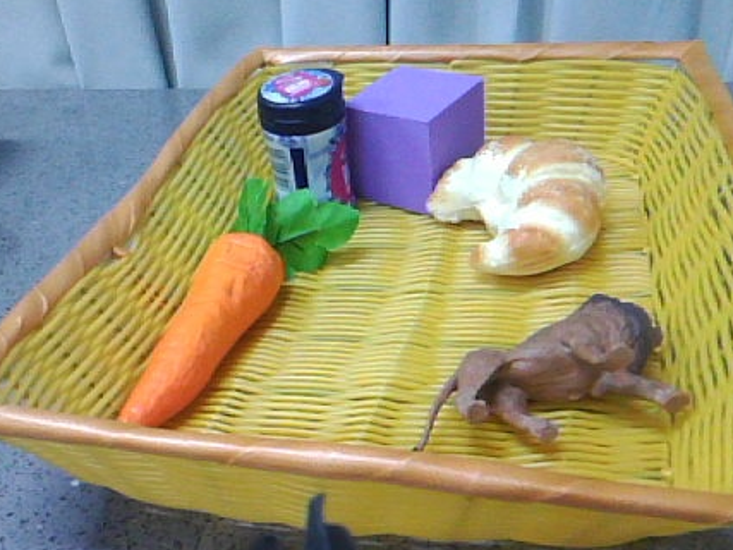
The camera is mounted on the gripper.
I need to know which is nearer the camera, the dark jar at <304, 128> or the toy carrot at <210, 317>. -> toy carrot
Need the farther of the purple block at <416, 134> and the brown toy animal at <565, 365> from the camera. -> purple block
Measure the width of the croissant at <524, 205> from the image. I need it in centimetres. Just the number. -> 9.4
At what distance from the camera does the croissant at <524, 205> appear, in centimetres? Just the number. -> 42.7
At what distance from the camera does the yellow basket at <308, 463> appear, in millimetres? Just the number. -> 250
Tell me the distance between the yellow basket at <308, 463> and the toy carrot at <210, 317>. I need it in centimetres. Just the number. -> 14.5
